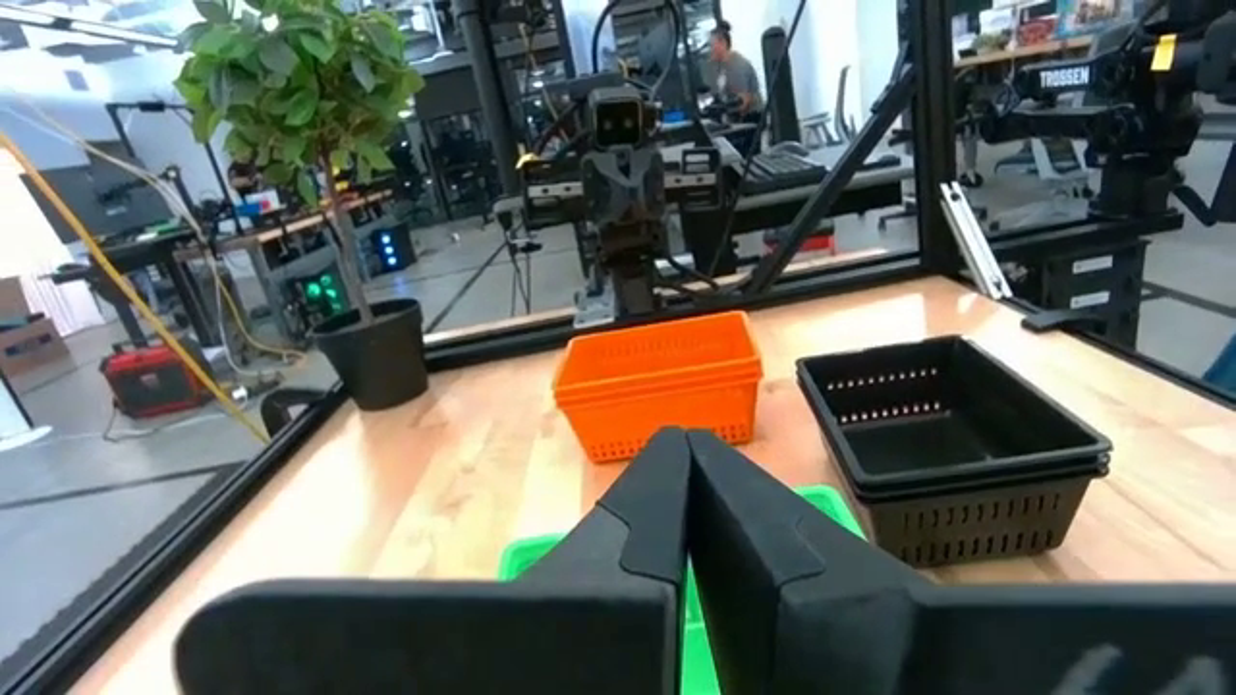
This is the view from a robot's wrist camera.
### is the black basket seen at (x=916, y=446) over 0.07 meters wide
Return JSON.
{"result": true}

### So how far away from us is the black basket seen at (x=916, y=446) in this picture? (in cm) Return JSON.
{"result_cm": 40.9}

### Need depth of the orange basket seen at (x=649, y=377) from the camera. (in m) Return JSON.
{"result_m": 0.450}

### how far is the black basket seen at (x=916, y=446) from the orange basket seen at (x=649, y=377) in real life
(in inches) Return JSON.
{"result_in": 7.2}

